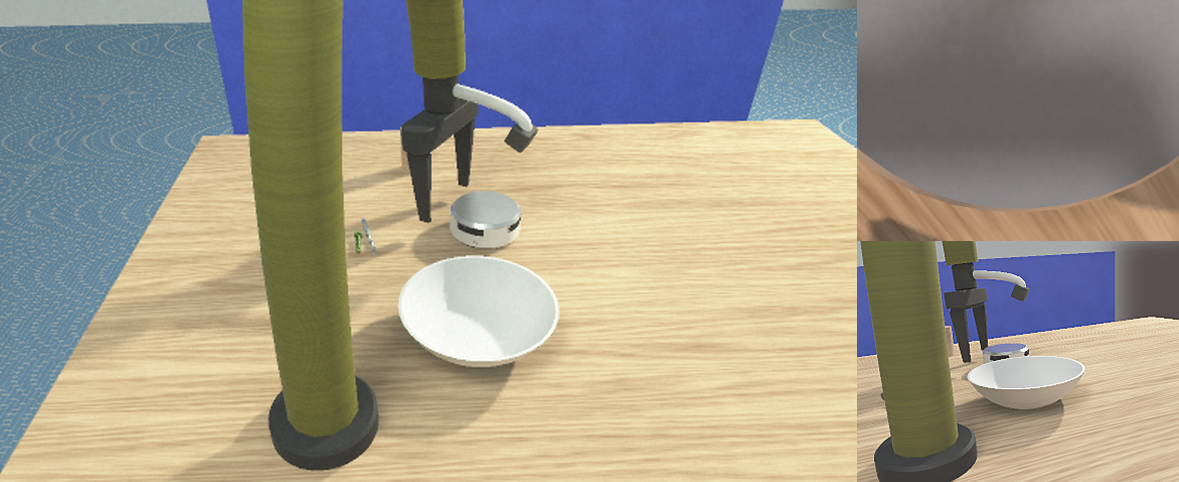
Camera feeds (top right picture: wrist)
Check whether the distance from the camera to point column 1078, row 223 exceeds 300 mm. No.
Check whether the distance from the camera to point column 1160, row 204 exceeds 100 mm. Yes.
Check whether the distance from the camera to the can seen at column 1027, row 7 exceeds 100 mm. No.
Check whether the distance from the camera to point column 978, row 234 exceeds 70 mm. Yes.
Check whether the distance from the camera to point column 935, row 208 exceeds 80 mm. Yes.
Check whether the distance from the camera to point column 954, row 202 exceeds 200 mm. No.
